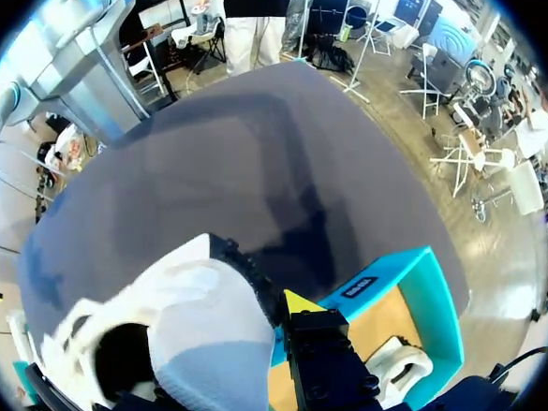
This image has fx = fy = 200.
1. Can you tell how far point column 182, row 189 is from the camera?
About 0.397 meters.
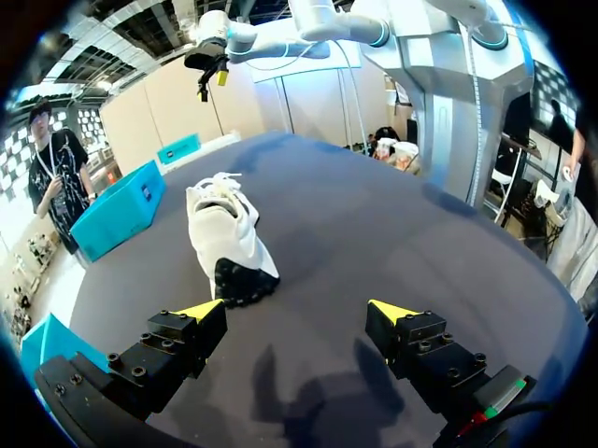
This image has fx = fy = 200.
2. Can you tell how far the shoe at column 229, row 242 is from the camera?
About 0.182 meters.
